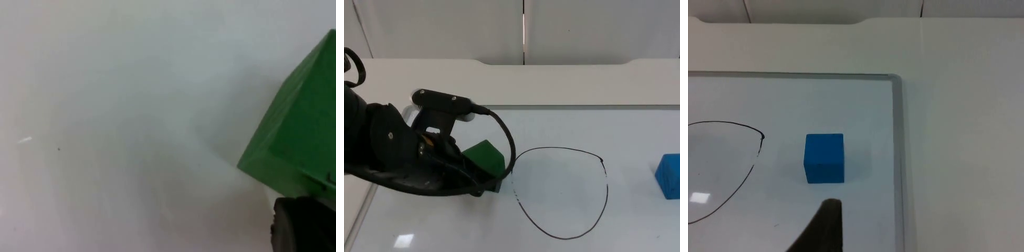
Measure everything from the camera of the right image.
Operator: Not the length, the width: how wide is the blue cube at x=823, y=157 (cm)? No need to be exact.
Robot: 5 cm
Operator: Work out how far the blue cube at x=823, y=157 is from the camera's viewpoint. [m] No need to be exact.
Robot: 0.39 m
